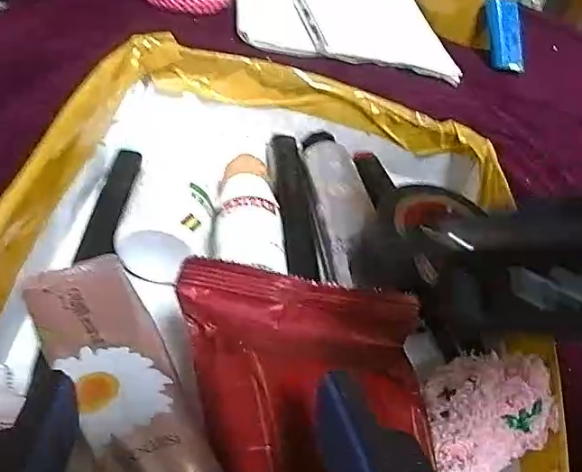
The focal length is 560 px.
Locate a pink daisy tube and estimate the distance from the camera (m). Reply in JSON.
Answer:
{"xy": [123, 395], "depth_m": 0.129}

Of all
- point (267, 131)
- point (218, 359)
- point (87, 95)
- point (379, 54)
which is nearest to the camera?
point (218, 359)

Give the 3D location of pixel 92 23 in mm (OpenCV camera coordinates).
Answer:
(-132, -148, 345)

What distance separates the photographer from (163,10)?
0.380m

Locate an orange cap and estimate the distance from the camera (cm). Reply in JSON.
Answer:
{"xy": [244, 167], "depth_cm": 23.5}

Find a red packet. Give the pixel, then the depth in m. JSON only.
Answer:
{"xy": [294, 368], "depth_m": 0.150}

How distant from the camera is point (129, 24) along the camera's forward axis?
1.163 feet

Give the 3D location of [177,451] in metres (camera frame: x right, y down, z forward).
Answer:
(-0.024, 0.048, 0.116)

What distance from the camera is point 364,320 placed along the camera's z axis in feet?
0.580

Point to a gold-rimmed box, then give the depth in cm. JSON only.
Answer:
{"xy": [78, 152], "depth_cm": 20.0}

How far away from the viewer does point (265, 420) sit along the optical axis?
5.21 inches

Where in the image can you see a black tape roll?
[411, 224]

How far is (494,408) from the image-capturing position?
0.161 m

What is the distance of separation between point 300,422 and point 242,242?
8.4cm

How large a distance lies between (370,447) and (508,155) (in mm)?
307

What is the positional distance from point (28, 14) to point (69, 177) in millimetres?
221

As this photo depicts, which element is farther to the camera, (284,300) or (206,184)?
(206,184)

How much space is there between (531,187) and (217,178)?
211 mm

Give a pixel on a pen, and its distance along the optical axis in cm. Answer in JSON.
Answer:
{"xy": [308, 16], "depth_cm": 40.6}

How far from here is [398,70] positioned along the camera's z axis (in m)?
0.400

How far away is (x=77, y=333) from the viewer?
0.147 meters

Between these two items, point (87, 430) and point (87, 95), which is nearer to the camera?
point (87, 430)

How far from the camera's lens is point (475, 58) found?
0.468 metres
